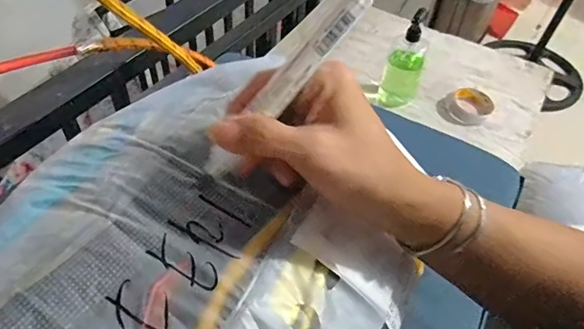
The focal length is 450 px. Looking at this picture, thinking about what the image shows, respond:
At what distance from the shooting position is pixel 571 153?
207.4 cm

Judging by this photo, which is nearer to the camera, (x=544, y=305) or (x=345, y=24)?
(x=345, y=24)

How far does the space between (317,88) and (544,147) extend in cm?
215.7

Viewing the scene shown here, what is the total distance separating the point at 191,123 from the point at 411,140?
23.41 inches

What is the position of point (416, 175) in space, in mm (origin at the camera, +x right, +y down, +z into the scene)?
(70, 6, 261)

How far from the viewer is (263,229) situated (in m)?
0.272

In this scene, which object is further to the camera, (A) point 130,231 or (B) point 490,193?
(B) point 490,193

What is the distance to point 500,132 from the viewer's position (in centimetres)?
92.0

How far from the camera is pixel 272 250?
26.7cm

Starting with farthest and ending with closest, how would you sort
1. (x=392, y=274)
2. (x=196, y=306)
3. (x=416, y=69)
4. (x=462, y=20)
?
(x=462, y=20) → (x=416, y=69) → (x=392, y=274) → (x=196, y=306)

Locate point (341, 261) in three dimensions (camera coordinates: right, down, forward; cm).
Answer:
(2.9, 5.9, 27.9)

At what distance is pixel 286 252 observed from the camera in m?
0.269

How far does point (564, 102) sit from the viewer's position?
6.918ft

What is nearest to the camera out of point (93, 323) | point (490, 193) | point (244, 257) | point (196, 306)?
point (93, 323)

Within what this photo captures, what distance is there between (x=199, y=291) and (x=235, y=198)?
6.1cm

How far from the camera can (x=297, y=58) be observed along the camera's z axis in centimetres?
23.0

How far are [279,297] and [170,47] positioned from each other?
1.183 feet

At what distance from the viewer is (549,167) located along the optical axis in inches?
36.48

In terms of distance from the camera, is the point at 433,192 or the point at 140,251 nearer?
the point at 140,251

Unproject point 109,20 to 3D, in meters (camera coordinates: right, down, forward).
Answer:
(-0.914, -0.718, 2.169)

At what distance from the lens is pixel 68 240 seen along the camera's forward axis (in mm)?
227

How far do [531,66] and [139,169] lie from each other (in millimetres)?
1042

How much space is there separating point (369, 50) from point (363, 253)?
85.6cm
